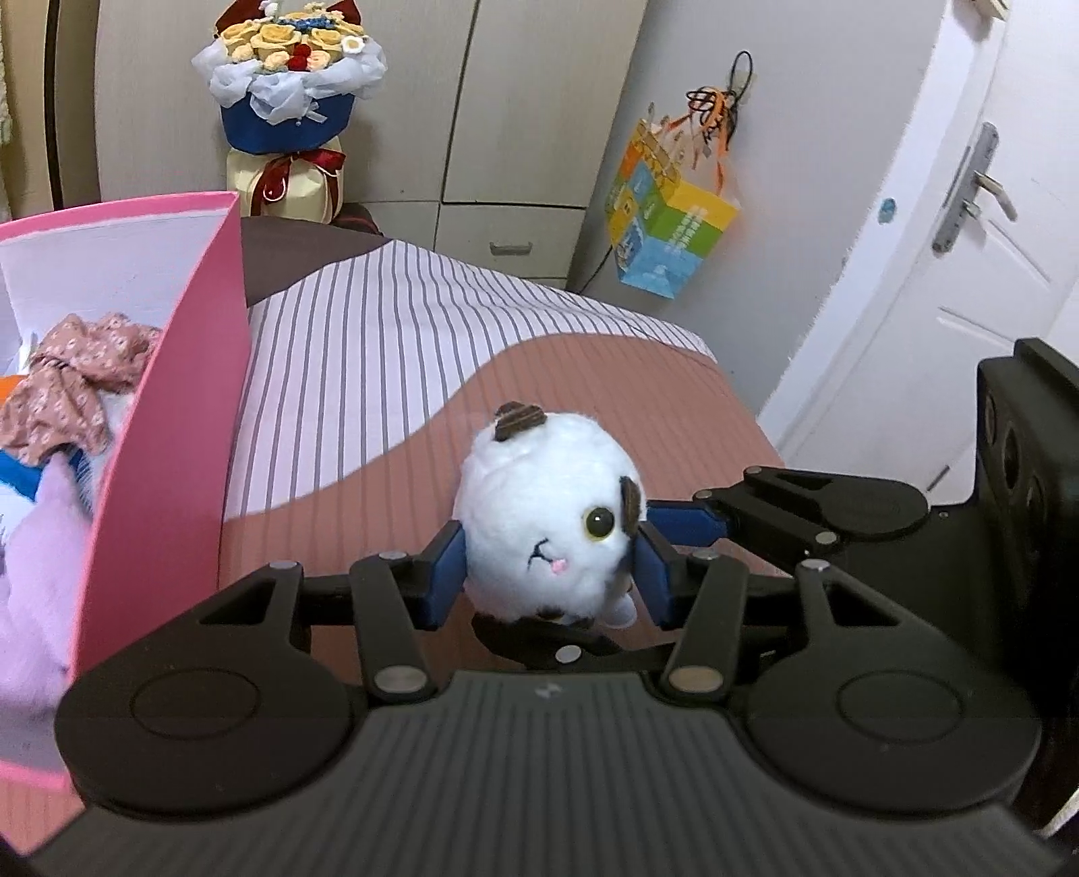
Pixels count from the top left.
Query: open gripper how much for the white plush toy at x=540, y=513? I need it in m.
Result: 0.056 meters.
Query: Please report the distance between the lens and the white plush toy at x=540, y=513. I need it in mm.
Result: 138 millimeters.
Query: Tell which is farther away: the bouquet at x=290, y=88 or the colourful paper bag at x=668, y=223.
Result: The colourful paper bag.
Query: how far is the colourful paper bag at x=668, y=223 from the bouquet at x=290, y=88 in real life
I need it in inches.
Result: 21.1 inches.
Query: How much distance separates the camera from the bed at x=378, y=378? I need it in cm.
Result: 29.5 centimeters.
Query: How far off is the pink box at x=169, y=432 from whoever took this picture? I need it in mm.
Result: 136 millimeters.
